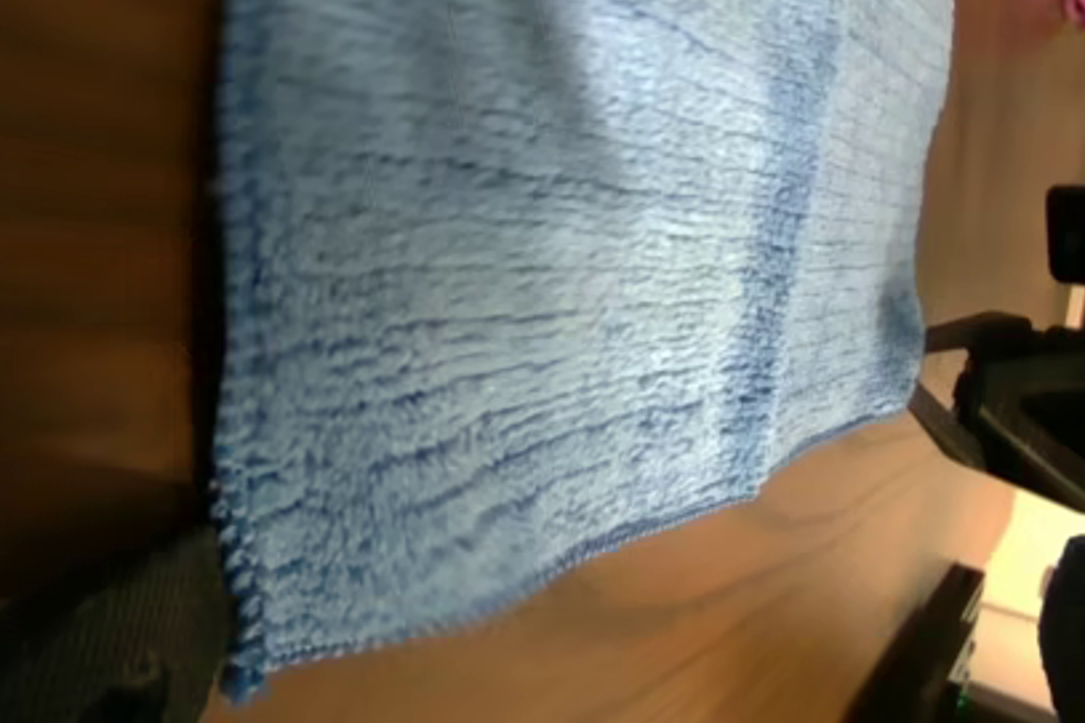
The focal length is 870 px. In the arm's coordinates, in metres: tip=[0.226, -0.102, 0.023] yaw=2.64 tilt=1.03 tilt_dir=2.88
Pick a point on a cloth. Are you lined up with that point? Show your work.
Cloth: at (585, 33)
Spot straight below the gripper: (363, 475)
Offset right in the image ≈ 0.050 m
Offset up in the image ≈ 0.057 m
Image right, in the arm's axes = (cos(yaw), sin(yaw)) = (cos(2.64), sin(2.64)) = (-0.877, 0.481)
Image up, in the arm's axes = (-sin(yaw), cos(yaw)) = (-0.481, -0.877)
Move = offset right × image right + offset up × image up = 0.050 × (-0.877, 0.481) + 0.057 × (-0.481, -0.877) = (-0.071, -0.026) m
Target = tip + move = (0.226, -0.102) + (-0.071, -0.026) = (0.155, -0.128) m
Distance to move = √((-0.071)² + (-0.026)²) = 0.076 m
Lined up (within 0.02 m)? 0.076 ≥ 0.02, so no
